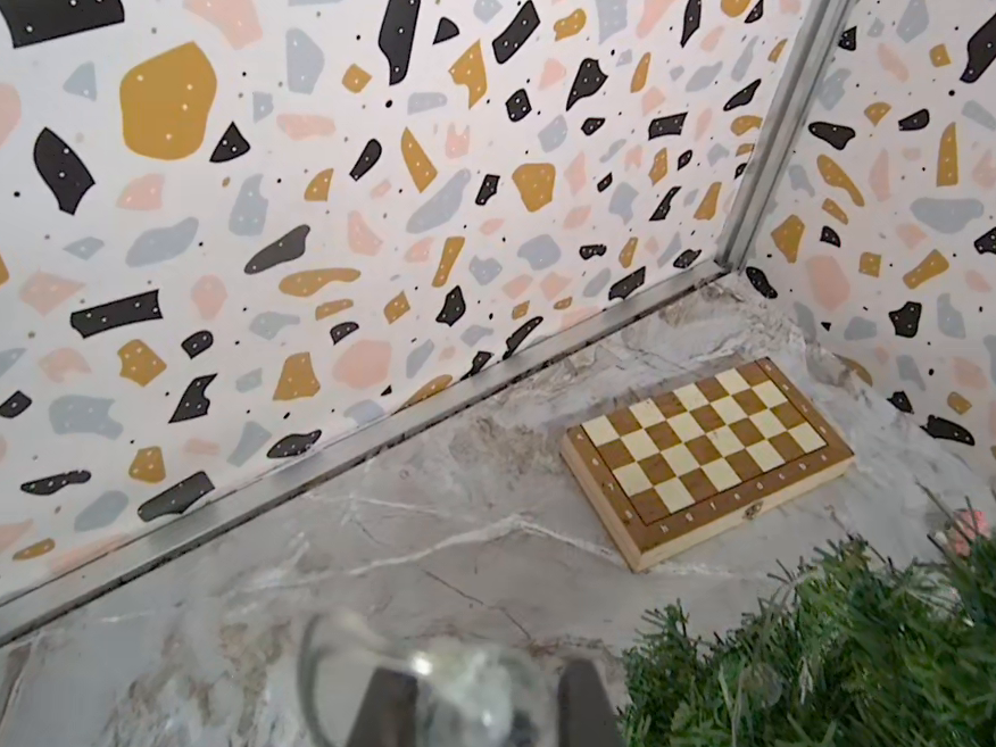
Input: Find the true width of the wooden chessboard. In cm, please. Format: JSON
Output: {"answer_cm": 12.3}
Input: Find the distance between the wooden chessboard and the camera. In cm, please. Format: JSON
Output: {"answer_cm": 67.7}
